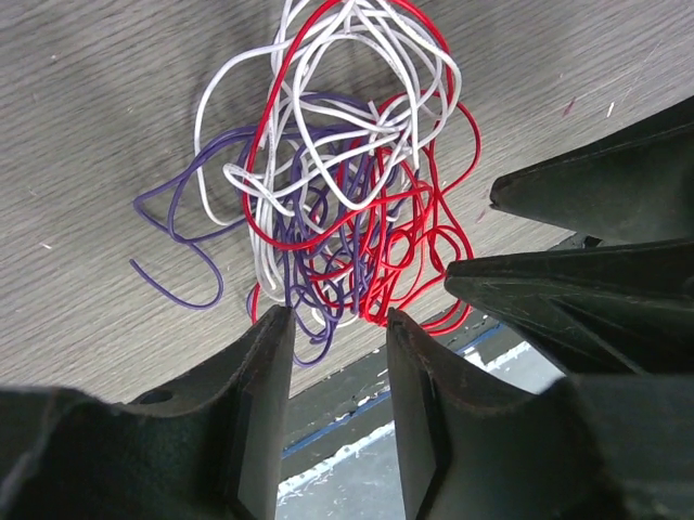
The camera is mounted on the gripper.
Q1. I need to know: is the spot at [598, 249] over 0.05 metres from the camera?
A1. Yes

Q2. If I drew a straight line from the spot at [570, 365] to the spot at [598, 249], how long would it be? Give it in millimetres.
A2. The vector from the spot at [570, 365] to the spot at [598, 249] has a length of 43 millimetres.

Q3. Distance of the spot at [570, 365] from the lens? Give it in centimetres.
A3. Relative to the camera, the spot at [570, 365] sits at a depth of 13.4 centimetres.

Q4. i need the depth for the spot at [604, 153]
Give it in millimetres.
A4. From the lens, the spot at [604, 153] is about 136 millimetres away.

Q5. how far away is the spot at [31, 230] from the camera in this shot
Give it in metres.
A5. In camera coordinates, the spot at [31, 230] has a depth of 0.149 metres.

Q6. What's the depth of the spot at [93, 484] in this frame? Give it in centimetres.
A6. Seen from the camera, the spot at [93, 484] lies at a depth of 3.6 centimetres.

